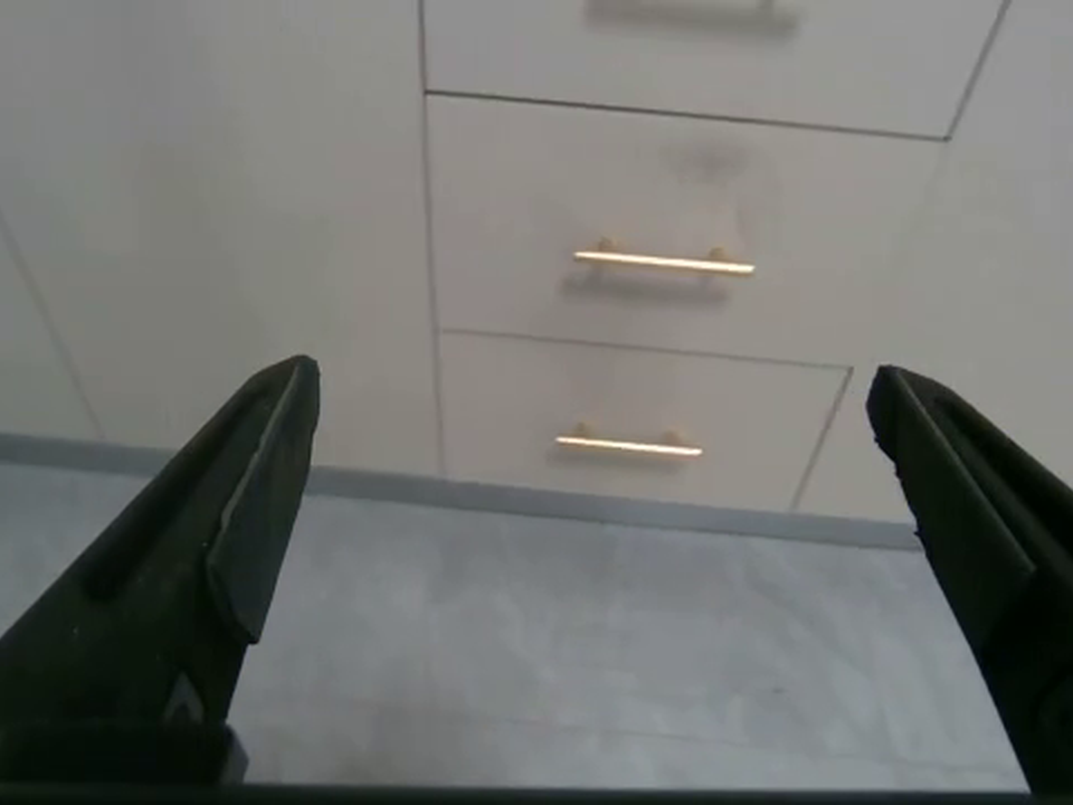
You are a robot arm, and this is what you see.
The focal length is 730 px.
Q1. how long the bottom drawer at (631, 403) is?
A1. close to 37.3 cm

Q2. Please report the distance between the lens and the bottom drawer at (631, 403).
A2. Maybe 72.1 cm.

